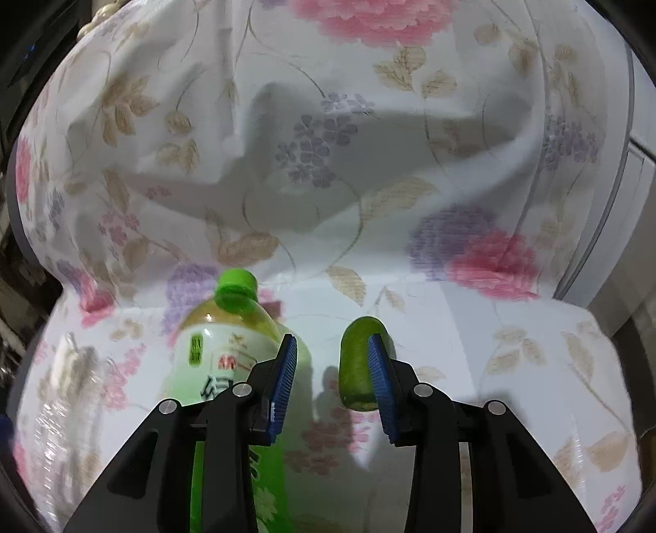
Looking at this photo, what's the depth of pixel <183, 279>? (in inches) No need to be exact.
9 inches
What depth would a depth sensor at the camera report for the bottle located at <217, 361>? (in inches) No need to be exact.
4 inches
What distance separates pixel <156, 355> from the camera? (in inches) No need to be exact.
7 inches
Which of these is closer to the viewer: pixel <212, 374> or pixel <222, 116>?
pixel <212, 374>
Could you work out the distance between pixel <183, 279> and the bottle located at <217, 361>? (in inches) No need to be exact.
7 inches
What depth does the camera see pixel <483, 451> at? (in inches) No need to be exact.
2 inches
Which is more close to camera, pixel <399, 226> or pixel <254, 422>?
pixel <254, 422>
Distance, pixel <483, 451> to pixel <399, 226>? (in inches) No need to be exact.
7 inches
